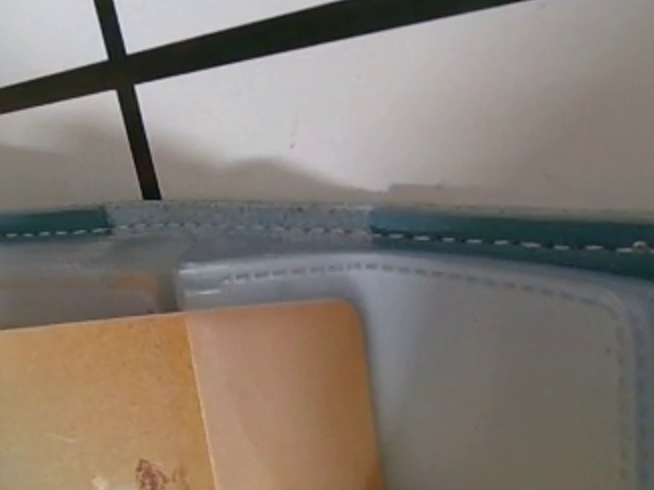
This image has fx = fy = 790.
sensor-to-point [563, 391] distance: 7.3 cm
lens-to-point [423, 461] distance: 8.7 cm
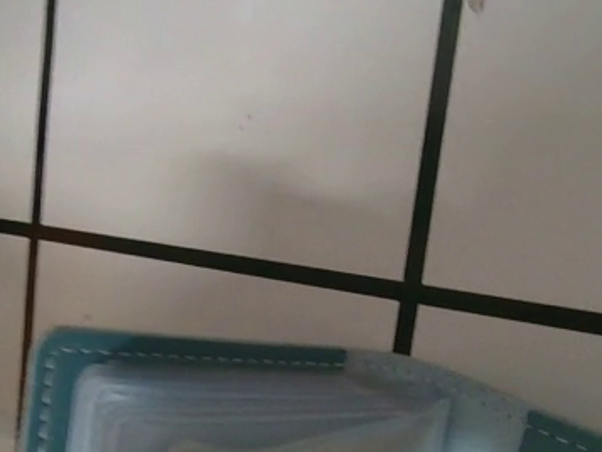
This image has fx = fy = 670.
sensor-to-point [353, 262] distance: 13.7 cm
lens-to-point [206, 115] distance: 15.2 cm
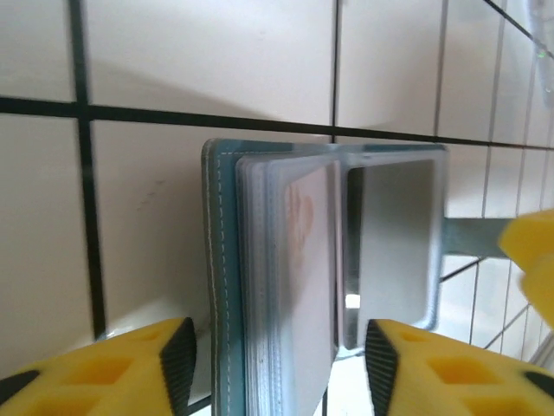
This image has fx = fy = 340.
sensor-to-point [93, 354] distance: 7.1 cm
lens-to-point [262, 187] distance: 8.3 cm
